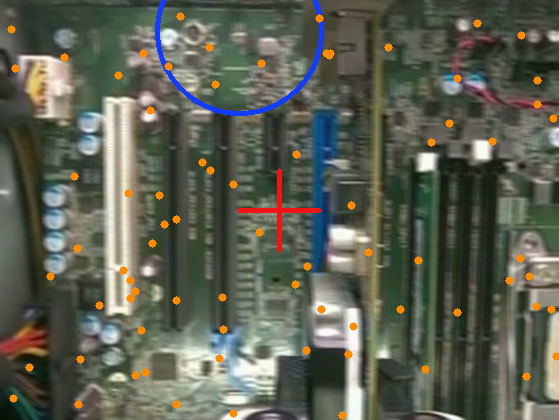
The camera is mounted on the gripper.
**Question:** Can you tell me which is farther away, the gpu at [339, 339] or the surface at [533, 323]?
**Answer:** The surface at [533, 323]

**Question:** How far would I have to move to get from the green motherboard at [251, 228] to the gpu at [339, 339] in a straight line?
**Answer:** Approximately 126 mm

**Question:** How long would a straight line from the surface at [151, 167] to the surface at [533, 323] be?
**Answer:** Approximately 172 mm

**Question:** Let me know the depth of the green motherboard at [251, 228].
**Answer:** Approximately 252 mm

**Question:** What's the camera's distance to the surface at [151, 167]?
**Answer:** Approximately 249 mm

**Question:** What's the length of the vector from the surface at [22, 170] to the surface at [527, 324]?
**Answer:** Approximately 216 mm

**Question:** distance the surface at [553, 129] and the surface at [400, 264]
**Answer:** Approximately 84 mm

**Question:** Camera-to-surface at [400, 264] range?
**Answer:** Approximately 251 mm

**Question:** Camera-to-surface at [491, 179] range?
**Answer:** Approximately 241 mm

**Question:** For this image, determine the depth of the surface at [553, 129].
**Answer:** Approximately 239 mm

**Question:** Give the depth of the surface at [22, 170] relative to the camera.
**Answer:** Approximately 243 mm

